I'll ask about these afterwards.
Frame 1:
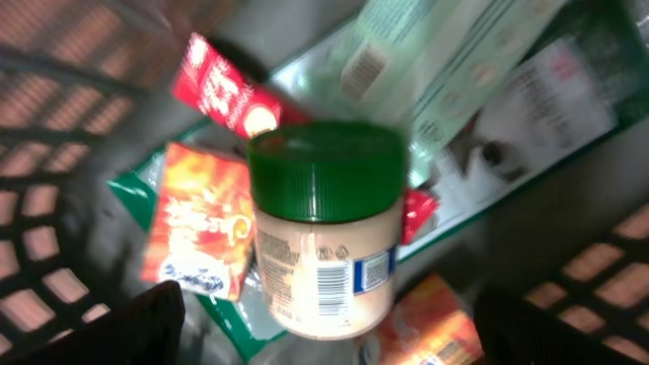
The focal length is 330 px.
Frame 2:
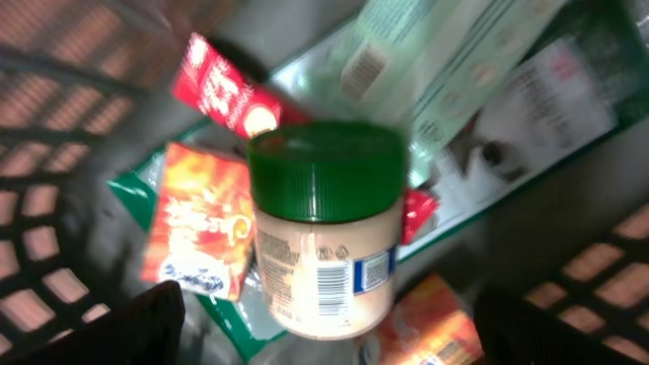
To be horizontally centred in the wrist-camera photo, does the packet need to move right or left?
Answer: right
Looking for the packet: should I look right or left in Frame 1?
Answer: left
